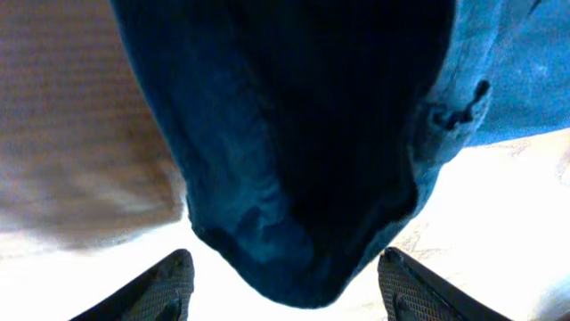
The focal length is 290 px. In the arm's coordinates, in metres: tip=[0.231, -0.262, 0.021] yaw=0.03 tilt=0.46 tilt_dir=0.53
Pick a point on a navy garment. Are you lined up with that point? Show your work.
Navy garment: at (264, 94)
Going straight down, the gripper lands at: (284, 263)
Gap right in the picture ≈ 0.000 m
Gap up in the picture ≈ 0.054 m
Picture right, in the arm's axes = (cos(yaw), sin(yaw)) = (cos(0.03), sin(0.03)) = (1.000, 0.030)
Picture up, in the arm's axes = (-sin(yaw), cos(yaw)) = (-0.030, 1.000)
Move = gap right × picture right + gap up × picture up = 0.000 × (1.000, 0.030) + 0.054 × (-0.030, 1.000) = (-0.002, 0.054) m
Target = tip + move = (0.231, -0.262) + (-0.002, 0.054) = (0.229, -0.208) m
Length of the move = √((-0.002)² + 0.054²) = 0.054 m
Lined up (within 0.02 m)? 0.054 ≥ 0.02, so no
